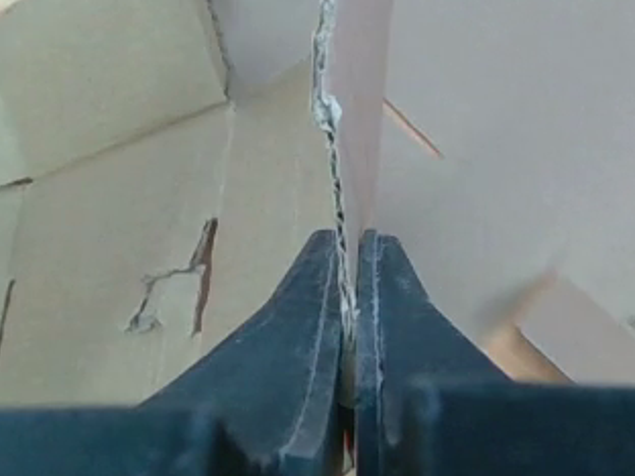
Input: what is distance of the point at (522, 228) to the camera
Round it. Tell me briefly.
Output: That's 34 cm.
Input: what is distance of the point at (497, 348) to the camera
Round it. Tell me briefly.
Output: That's 32 cm.
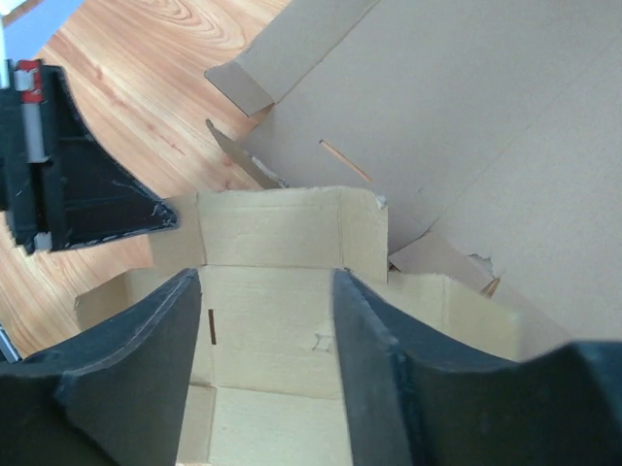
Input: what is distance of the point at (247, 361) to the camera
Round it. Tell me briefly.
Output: That's 33 cm.
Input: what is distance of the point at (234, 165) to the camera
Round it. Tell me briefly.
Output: That's 38 cm.
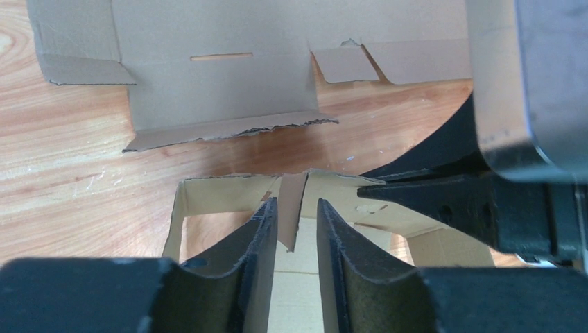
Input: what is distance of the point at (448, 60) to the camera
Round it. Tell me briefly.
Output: That's 35 cm.
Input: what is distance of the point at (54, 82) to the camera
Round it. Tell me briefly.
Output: That's 20 cm.
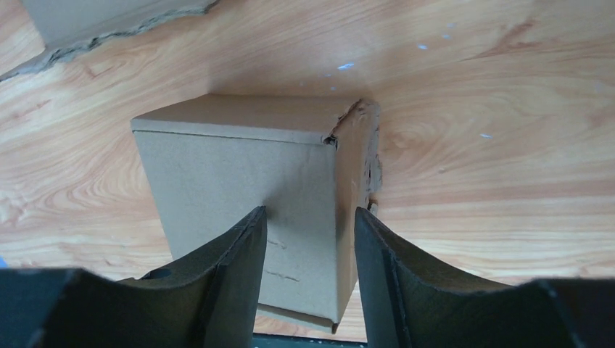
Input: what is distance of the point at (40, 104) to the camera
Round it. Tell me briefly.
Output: That's 25 cm.
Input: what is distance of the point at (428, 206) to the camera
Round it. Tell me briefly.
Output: That's 18 cm.
